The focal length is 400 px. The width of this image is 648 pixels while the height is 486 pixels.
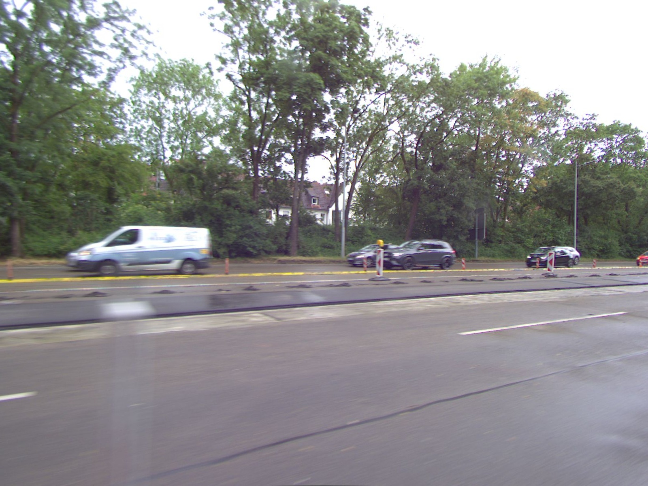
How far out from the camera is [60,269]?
676 inches

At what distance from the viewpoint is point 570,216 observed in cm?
4508

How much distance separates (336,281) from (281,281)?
198 cm

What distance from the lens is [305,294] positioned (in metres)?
10.9

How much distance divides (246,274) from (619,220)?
172 ft

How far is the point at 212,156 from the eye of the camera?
26254mm

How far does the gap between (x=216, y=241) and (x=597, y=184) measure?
41.4 m

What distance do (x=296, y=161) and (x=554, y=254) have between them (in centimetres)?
1594

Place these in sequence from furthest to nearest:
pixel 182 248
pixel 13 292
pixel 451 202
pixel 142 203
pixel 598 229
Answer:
pixel 598 229, pixel 451 202, pixel 142 203, pixel 182 248, pixel 13 292

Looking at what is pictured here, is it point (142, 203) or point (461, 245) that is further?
point (461, 245)

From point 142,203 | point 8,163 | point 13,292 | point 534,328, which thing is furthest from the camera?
point 142,203

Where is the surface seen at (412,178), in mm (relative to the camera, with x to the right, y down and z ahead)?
(6844, -4826, 31097)

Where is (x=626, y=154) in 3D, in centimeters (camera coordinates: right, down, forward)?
(3478, -971, 4590)

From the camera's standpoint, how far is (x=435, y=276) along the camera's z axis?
17.1 meters

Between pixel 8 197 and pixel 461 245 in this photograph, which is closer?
pixel 8 197

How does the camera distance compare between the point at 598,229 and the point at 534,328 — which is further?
the point at 598,229

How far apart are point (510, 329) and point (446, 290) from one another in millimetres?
5338

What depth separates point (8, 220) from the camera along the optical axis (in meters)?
22.9

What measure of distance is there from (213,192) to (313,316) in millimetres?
19851

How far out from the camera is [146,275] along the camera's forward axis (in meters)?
15.0

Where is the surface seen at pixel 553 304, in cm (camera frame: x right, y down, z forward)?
(587, 151, 1017)

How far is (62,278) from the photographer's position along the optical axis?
13.7 m

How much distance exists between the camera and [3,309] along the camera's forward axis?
310 inches
